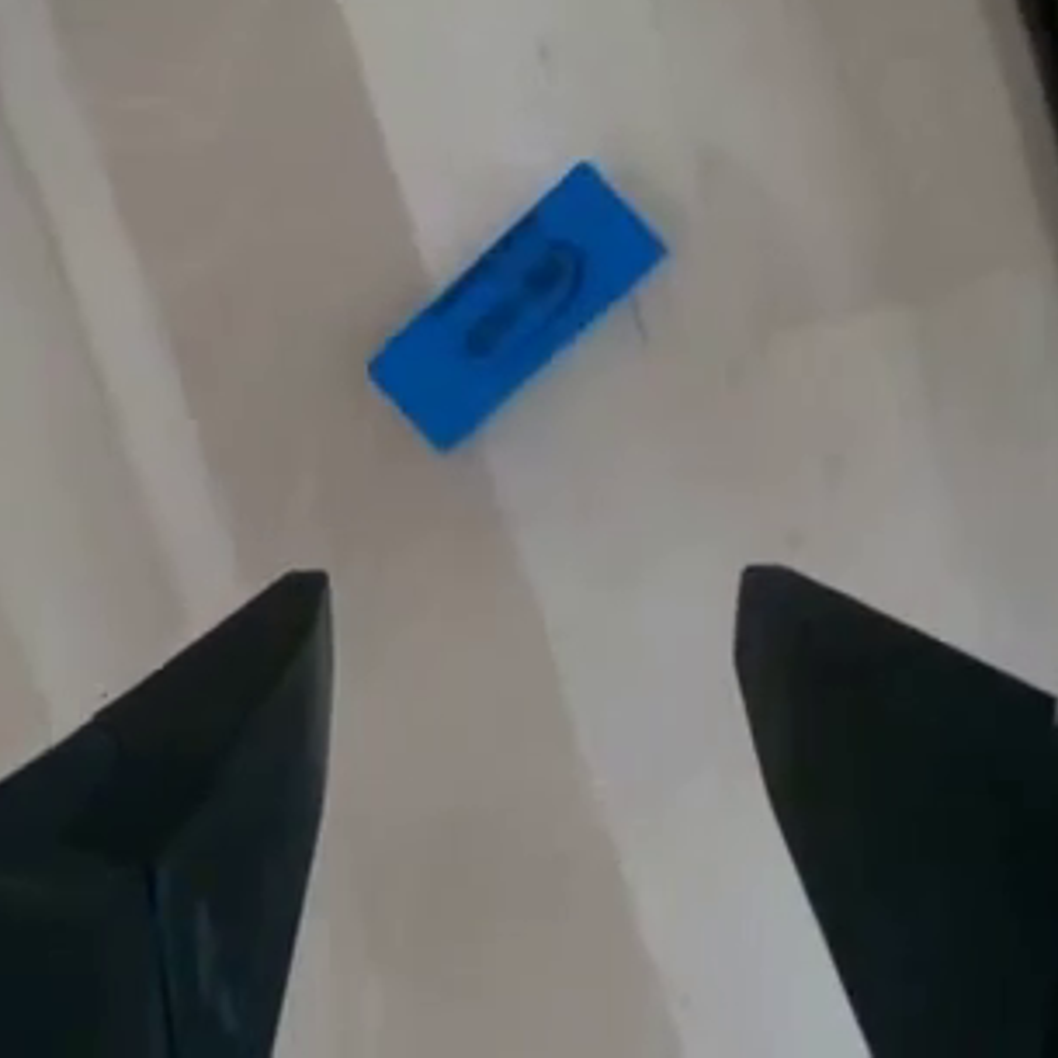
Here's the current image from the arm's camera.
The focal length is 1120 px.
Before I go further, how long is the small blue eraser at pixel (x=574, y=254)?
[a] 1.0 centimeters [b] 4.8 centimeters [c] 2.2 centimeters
b

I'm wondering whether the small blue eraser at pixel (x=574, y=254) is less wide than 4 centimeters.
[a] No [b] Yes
b

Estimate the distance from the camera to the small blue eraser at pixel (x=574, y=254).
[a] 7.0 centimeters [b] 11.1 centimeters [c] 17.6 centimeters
c

